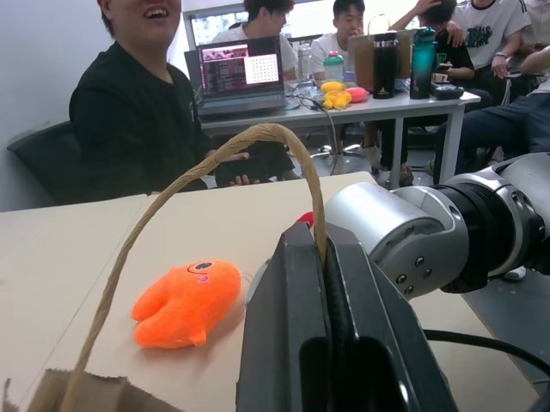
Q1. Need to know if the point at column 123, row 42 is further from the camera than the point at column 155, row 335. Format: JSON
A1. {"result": true}

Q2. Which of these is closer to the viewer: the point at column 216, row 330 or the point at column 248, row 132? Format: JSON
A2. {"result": "point at column 248, row 132"}

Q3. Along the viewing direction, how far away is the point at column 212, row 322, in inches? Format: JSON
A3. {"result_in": 13.3}

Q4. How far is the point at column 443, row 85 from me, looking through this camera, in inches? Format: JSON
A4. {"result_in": 42.0}

